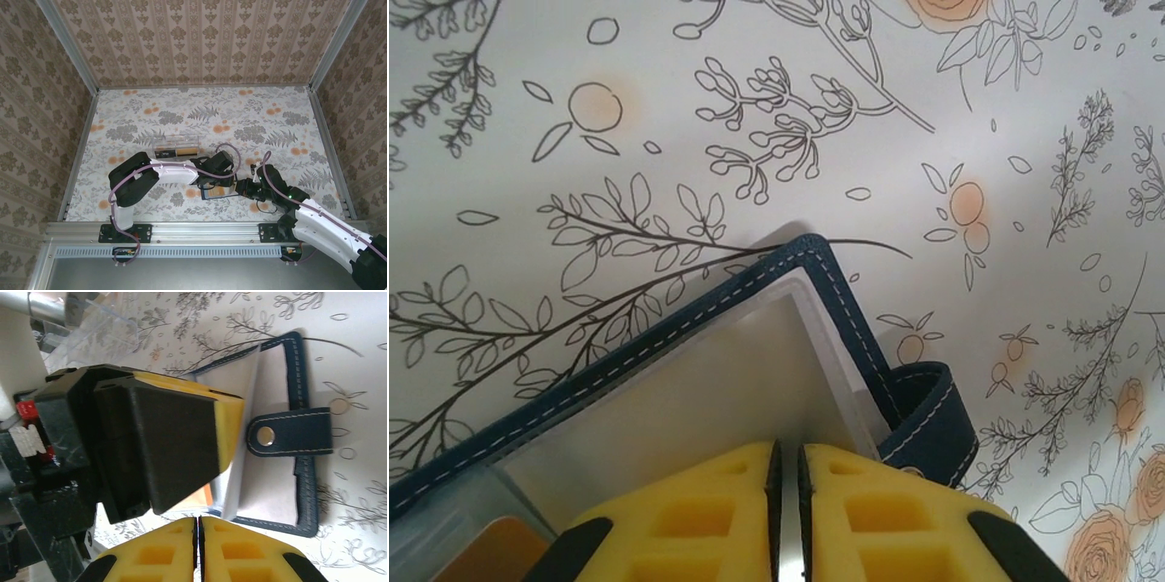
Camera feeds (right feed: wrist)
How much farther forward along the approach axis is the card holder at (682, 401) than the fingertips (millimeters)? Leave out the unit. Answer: 5
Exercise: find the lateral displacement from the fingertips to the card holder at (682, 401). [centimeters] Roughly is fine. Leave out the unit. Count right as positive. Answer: -2
